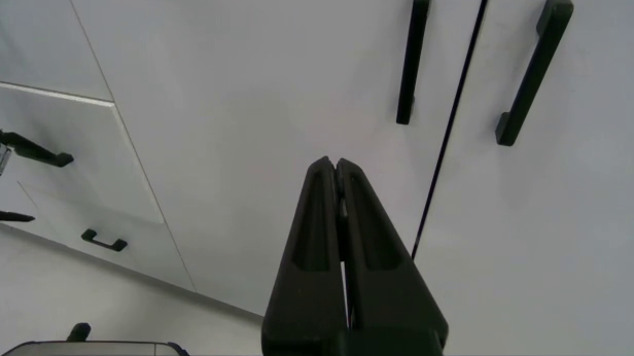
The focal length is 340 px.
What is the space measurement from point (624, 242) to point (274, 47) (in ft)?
1.03

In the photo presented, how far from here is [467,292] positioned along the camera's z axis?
1.170ft

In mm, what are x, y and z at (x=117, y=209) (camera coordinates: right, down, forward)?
(-341, 54, 574)

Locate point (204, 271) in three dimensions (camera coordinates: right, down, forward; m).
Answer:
(-0.199, 0.167, 0.597)

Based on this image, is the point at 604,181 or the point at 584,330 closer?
the point at 604,181

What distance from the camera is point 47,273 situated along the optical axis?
33.04 inches

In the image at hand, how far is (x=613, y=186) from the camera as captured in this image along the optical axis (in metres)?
0.24

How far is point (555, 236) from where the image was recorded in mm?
278

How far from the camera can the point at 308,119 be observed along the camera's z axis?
0.31 meters

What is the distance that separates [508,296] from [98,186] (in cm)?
60.2

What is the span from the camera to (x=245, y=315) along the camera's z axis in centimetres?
74.1

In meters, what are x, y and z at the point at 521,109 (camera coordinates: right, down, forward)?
(0.128, -0.043, 0.210)

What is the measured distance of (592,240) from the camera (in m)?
0.27

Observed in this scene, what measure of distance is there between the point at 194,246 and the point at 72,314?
454mm

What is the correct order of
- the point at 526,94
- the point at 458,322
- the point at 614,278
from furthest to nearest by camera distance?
the point at 458,322
the point at 614,278
the point at 526,94

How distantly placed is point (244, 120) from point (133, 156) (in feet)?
0.71

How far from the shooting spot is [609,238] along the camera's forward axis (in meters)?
0.26

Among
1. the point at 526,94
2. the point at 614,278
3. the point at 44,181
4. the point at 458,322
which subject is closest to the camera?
the point at 526,94

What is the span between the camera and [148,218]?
555mm

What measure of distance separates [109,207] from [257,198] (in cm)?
33.6

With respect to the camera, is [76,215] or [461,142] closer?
[461,142]

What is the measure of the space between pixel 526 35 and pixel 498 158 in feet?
0.30

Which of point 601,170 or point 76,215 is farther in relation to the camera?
point 76,215
